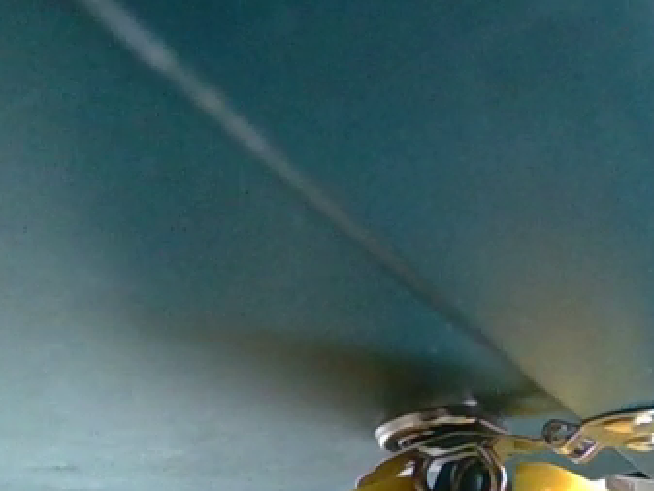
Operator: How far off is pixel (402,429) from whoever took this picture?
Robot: About 3.3 inches.
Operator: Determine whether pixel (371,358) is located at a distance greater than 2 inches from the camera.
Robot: Yes.
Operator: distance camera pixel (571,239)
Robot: About 2.0 inches.
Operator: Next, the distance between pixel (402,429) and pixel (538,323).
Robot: About 1.1 inches.
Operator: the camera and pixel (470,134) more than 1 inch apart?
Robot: Yes.
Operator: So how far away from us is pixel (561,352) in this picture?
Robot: About 2.6 inches.
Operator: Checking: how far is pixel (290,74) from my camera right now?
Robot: About 1.5 inches.
